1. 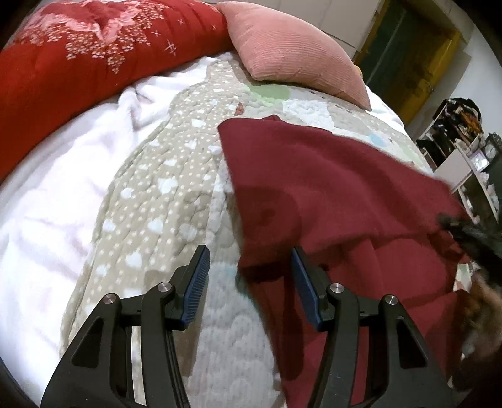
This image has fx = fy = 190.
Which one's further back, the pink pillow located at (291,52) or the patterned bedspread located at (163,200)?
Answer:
pink pillow
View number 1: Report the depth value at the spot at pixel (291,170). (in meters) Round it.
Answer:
0.16
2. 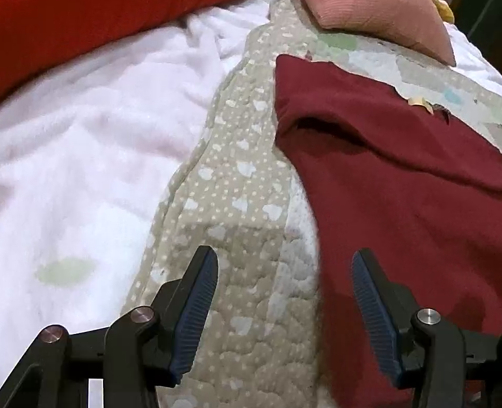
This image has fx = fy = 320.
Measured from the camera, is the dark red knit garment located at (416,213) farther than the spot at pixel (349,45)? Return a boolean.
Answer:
false
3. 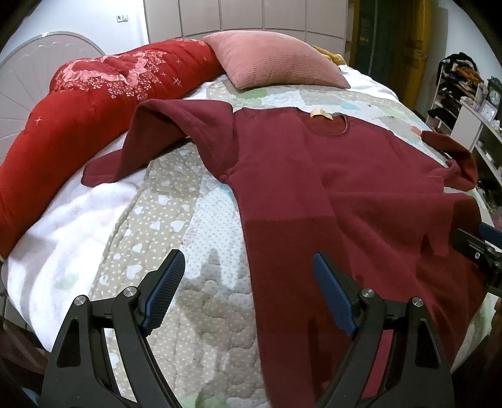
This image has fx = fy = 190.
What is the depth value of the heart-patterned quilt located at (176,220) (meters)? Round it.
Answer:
0.20
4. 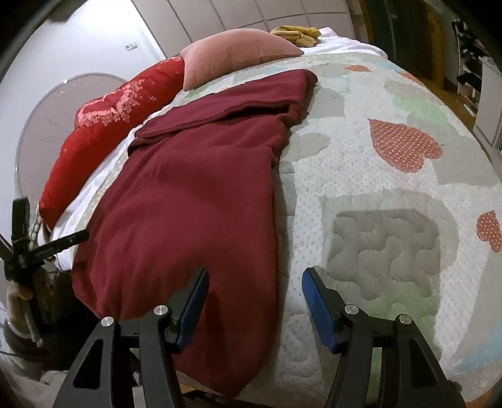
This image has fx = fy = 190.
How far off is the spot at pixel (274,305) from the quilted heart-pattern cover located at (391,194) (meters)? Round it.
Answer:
0.12
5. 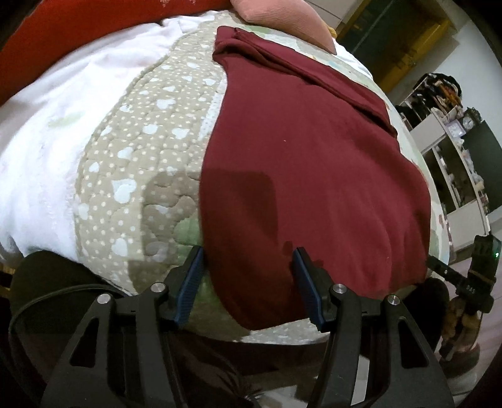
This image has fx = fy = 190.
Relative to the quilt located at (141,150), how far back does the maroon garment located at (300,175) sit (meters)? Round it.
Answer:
0.04
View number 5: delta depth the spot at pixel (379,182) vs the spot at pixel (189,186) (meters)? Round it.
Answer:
0.07
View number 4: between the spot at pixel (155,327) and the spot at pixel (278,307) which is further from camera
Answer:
spot at pixel (278,307)
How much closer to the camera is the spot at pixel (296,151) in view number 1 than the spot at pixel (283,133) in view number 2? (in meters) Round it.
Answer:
0.12
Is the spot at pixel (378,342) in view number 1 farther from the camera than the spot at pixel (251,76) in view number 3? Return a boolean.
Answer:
false
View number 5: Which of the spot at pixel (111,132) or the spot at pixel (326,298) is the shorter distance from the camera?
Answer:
spot at pixel (326,298)
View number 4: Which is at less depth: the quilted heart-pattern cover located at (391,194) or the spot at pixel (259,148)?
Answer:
quilted heart-pattern cover located at (391,194)
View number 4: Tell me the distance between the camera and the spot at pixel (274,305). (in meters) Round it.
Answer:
0.12
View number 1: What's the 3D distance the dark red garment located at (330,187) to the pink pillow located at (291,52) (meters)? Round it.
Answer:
0.29
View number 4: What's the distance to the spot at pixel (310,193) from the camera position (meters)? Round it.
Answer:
0.15
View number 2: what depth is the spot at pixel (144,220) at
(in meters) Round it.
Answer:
0.22
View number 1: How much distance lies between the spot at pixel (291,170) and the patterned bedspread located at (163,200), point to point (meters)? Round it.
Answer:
0.11
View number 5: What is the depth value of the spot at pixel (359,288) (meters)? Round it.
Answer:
0.14
